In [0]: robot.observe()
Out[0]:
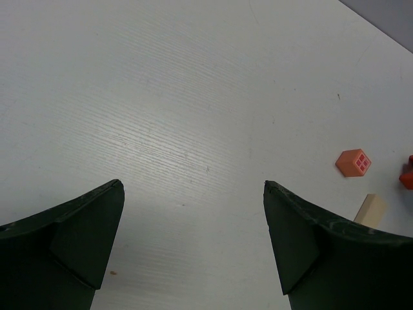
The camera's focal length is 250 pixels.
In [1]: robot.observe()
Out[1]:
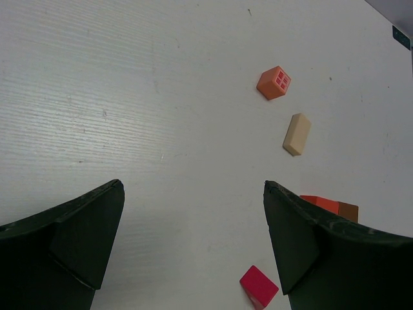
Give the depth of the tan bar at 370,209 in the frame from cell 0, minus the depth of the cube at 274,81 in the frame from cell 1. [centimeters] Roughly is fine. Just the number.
5
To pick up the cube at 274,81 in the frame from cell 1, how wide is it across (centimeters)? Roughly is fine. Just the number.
4
